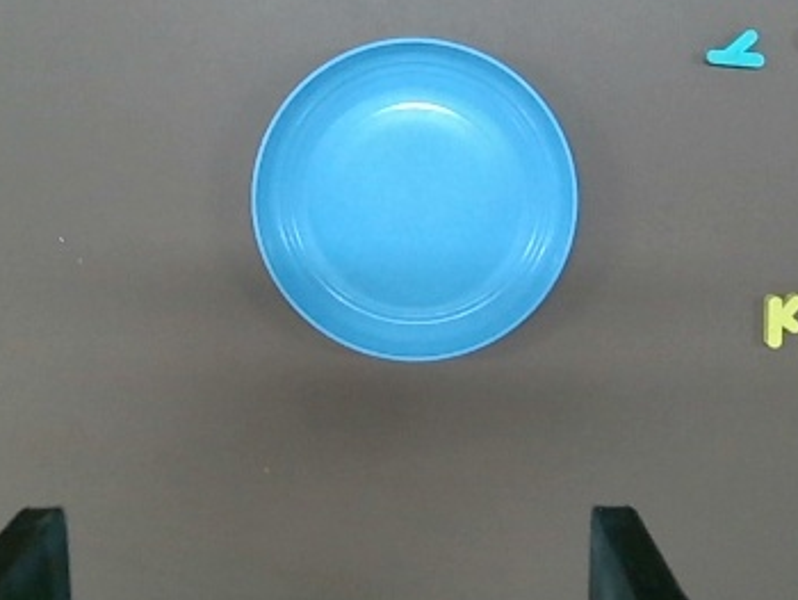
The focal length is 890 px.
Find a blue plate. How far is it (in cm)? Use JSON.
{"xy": [413, 201], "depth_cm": 55.3}
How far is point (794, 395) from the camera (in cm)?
56.4
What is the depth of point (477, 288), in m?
0.56
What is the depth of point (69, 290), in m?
0.58
